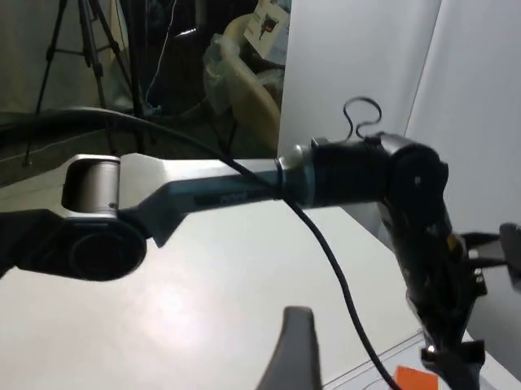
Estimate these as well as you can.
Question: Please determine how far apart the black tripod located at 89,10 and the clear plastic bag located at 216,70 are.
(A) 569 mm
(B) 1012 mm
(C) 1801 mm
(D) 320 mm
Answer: A

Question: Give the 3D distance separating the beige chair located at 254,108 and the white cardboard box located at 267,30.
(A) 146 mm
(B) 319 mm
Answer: B

